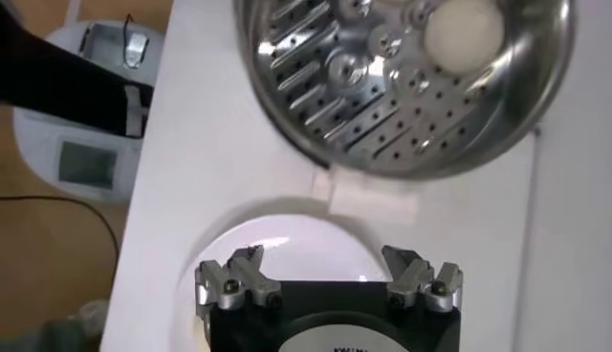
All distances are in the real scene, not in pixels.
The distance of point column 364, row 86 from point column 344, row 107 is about 0.031 m.
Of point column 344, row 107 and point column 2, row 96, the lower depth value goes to point column 344, row 107.
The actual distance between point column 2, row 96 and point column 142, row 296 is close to 0.555 m.
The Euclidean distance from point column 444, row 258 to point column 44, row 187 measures 1.348 m.
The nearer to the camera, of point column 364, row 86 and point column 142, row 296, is point column 364, row 86.
